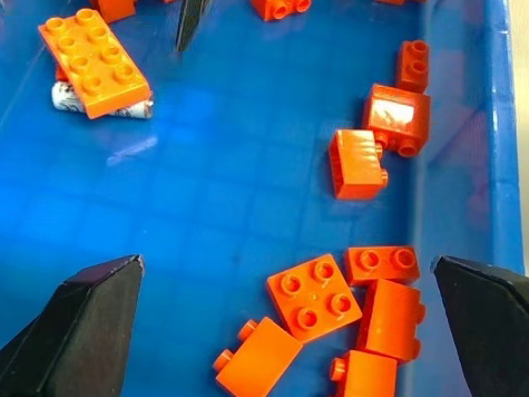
<question>Ignore everything else; how wide is the flat orange eight-stud plastic brick @ (x=95, y=65) in centimeters? Leave out the unit.</question>
<answer>2.9</answer>
<question>Tell me the distance from the camera to the flat orange eight-stud plastic brick @ (x=95, y=65). Answer in centimeters. Leave out the unit.</question>
<answer>19.6</answer>
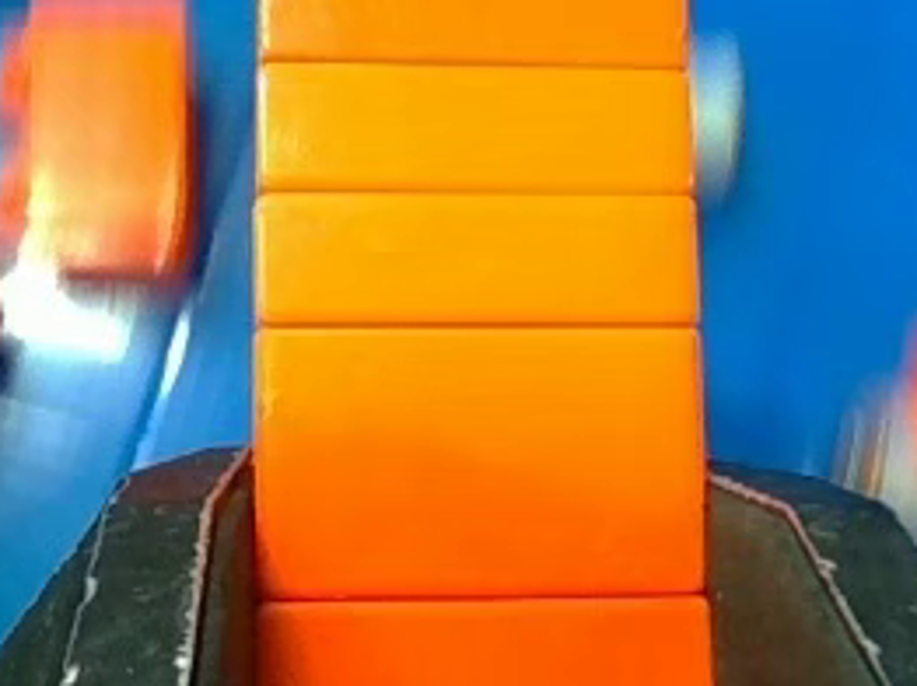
<question>Tell me the distance from the camera to the block @ (x=470, y=299). Answer in centimeters. Leave out the unit.</question>
<answer>9.7</answer>
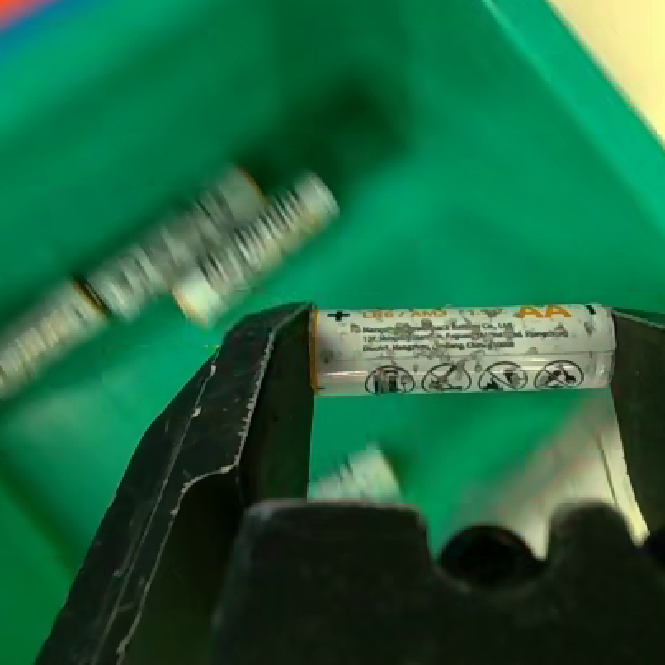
<question>Tell me the distance from the camera to the battery @ (x=462, y=352). Answer in centimeters. Leave out the unit.</question>
<answer>10.1</answer>
